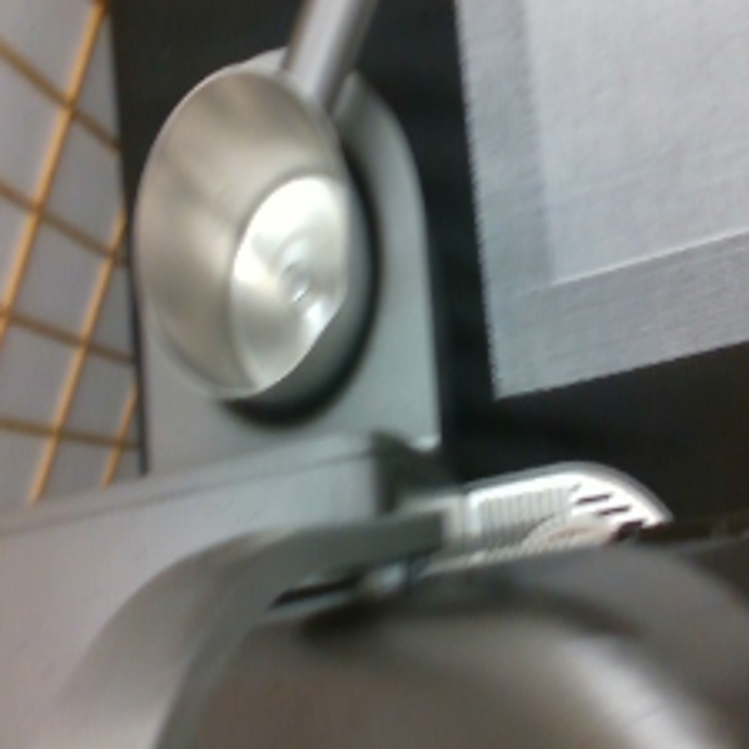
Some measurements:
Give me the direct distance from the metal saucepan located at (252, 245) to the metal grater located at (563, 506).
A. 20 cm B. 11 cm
A

